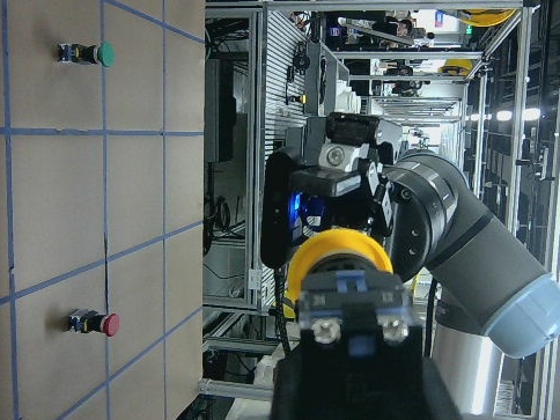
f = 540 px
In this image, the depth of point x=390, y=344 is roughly 13.2 cm.
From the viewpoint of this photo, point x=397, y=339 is 13.2 cm away.
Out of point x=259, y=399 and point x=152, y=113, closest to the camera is point x=152, y=113.
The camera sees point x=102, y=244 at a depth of 102.2 cm.
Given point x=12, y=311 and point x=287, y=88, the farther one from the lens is point x=287, y=88.
